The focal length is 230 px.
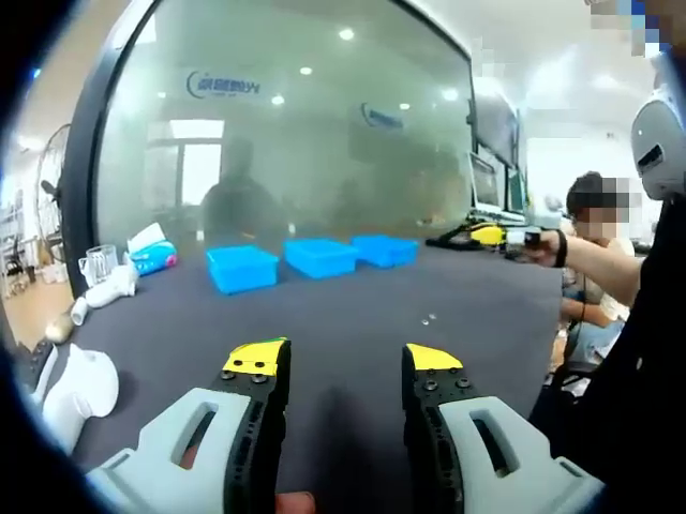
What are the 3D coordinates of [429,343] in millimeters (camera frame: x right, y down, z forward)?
(94, 109, 240)

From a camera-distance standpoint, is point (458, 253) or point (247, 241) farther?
point (458, 253)

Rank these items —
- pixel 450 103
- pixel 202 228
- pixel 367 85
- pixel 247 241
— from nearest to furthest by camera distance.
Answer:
1. pixel 202 228
2. pixel 247 241
3. pixel 367 85
4. pixel 450 103

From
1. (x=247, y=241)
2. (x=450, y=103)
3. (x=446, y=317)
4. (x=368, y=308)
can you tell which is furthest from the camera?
(x=450, y=103)

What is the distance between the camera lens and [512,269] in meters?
0.550

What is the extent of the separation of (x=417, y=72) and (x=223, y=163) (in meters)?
1.056

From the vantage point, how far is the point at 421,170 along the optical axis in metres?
1.014

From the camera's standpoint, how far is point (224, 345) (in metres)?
0.214

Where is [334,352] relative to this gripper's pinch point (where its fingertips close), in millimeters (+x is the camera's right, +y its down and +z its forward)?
(-13, 59, 101)

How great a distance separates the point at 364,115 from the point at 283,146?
366mm

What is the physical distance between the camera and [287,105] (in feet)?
1.996

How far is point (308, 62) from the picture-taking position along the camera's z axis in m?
0.596

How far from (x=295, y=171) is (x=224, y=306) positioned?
50.2 centimetres

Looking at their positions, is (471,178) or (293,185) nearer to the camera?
(293,185)

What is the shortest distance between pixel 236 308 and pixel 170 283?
0.214 metres

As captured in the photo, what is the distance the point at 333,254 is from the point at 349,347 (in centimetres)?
25.2

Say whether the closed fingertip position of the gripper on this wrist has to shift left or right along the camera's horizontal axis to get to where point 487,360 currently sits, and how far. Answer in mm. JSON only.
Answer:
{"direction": "right", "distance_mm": 153}

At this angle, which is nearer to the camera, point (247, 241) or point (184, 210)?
point (184, 210)

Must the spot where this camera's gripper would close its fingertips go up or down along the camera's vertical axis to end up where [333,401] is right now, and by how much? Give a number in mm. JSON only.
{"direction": "down", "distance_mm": 72}

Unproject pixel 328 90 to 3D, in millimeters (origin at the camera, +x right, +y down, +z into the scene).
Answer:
(-75, -578, 671)

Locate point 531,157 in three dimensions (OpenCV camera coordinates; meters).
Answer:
(1.880, -0.959, 1.640)

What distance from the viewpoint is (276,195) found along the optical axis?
0.659 m

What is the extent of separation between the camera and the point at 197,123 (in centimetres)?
46.4

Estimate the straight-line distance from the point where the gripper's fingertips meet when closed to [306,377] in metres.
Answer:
0.097

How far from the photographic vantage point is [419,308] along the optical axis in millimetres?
333

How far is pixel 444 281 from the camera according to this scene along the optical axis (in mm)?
463

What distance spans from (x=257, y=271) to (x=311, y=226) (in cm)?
39.6
